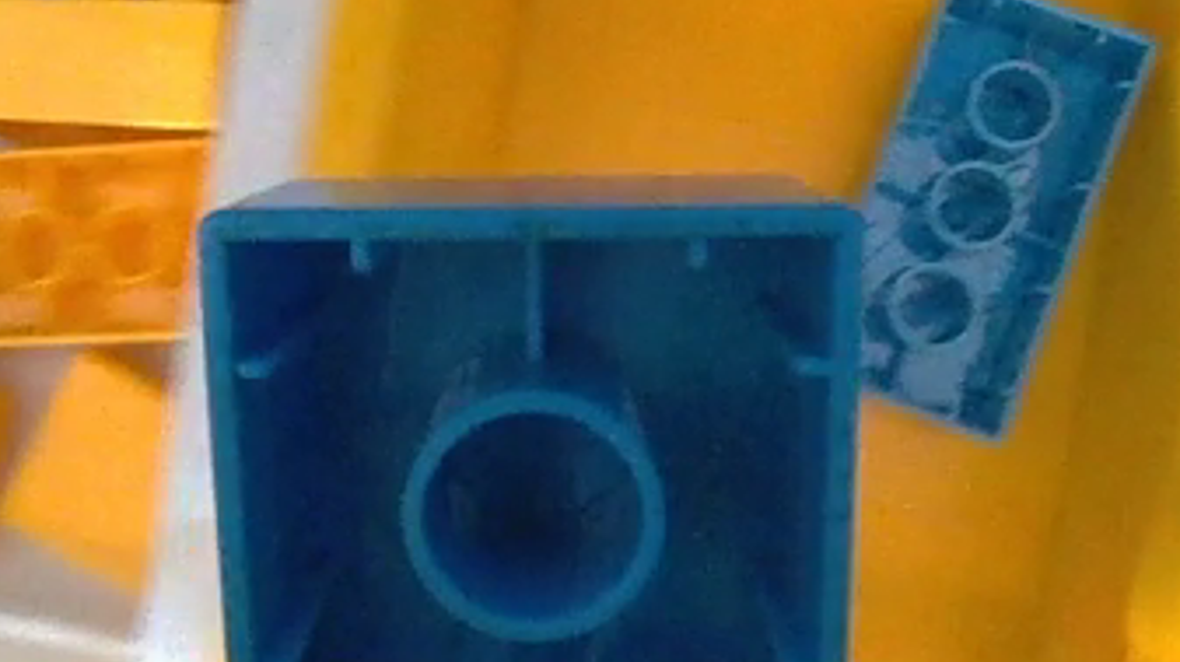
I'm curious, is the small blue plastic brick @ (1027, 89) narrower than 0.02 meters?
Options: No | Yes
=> No
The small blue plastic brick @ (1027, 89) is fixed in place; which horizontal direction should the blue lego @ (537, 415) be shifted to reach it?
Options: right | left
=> right
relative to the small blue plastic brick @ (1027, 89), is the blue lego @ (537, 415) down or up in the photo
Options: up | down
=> down
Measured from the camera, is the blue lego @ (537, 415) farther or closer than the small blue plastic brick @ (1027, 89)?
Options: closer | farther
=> closer
